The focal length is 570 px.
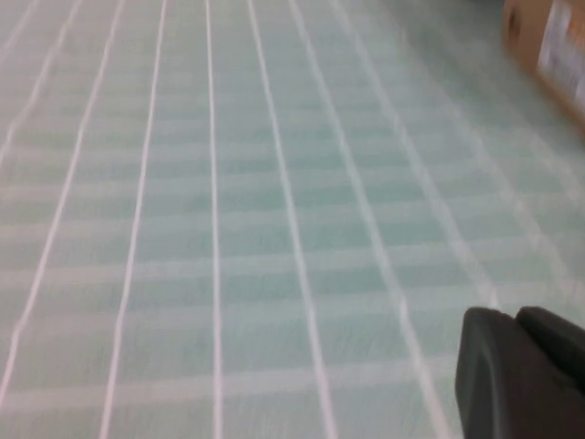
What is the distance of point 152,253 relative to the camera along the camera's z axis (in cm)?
29.4

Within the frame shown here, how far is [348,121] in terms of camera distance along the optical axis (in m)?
0.405

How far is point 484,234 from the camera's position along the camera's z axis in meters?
0.312

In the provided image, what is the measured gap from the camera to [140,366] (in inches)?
9.44

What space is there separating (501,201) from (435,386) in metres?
0.140

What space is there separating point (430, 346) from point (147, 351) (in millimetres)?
122

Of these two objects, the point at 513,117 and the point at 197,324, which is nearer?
the point at 197,324

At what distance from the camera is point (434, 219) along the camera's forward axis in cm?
32.2

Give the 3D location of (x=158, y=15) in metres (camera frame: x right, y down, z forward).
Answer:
(-0.127, -0.194, 0.553)

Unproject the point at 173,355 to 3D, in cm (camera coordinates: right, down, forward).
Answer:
(-5.1, 5.8, 24.5)

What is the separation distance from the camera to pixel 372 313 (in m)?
0.266

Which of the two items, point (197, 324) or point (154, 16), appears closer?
point (197, 324)

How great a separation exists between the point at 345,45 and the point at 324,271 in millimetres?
285

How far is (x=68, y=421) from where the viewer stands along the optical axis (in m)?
0.220

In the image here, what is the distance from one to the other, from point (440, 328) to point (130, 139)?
234 mm

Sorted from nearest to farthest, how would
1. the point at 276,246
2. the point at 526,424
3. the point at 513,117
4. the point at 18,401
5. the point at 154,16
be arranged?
1. the point at 526,424
2. the point at 18,401
3. the point at 276,246
4. the point at 513,117
5. the point at 154,16

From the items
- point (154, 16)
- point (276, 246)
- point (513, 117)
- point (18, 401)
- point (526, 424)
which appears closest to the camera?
point (526, 424)

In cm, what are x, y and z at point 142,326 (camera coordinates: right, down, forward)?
(-6.7, 4.8, 25.7)

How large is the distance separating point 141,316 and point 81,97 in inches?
8.90

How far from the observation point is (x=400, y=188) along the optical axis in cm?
34.4

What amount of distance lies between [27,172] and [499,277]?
0.275m

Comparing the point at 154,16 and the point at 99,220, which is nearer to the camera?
the point at 99,220

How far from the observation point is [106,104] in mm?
416
